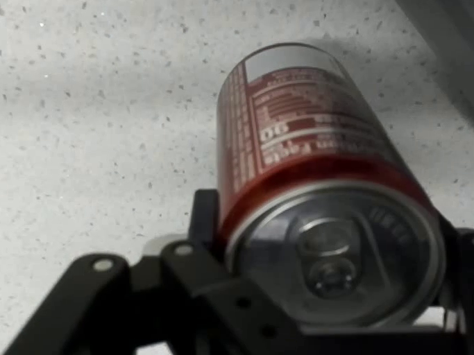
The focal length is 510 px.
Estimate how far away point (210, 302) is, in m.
0.094
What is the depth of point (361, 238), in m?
0.130
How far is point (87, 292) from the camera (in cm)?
10.6
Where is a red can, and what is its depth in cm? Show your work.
Pixel: (332, 235)
Edge pixels: (224, 255), (394, 147)
Apparent size = sqrt((394 - 224)^2 + (255 - 147)^2) = 201 px
Real size: about 5.5 cm
Depth = focal length * real size / apparent size = 510 * 5.5 / 201 = 14.0 cm
